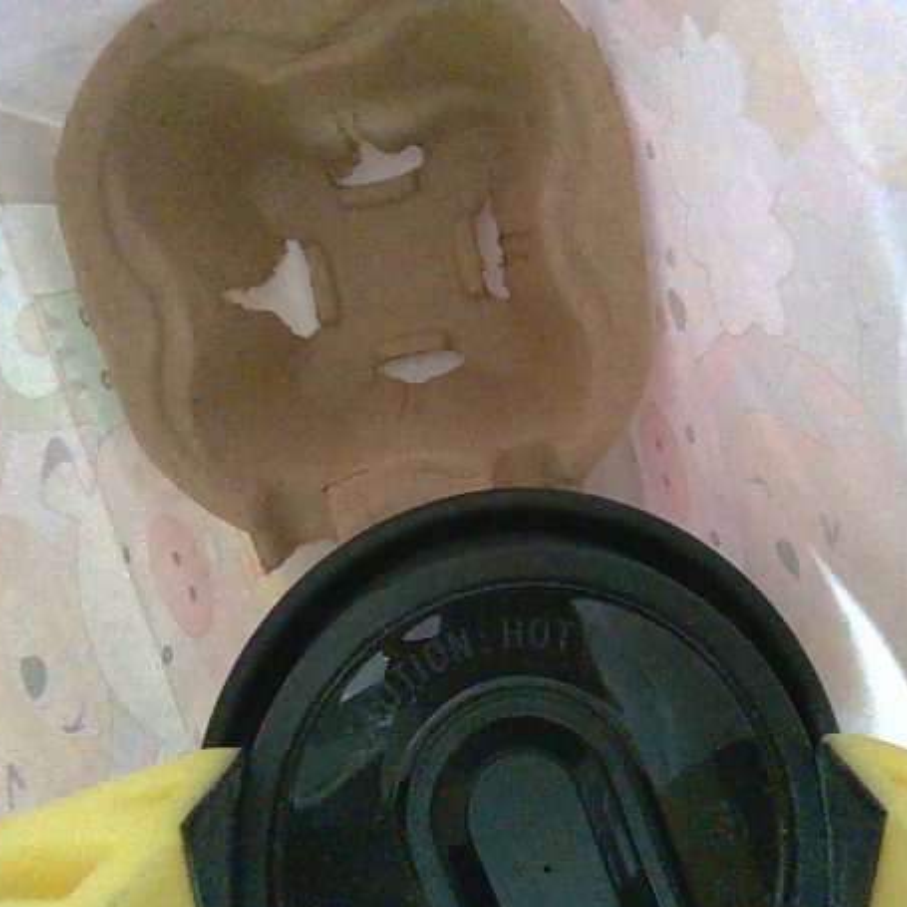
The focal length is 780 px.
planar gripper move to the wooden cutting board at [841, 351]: no wooden cutting board in this image
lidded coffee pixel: [523, 698]
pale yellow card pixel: not found
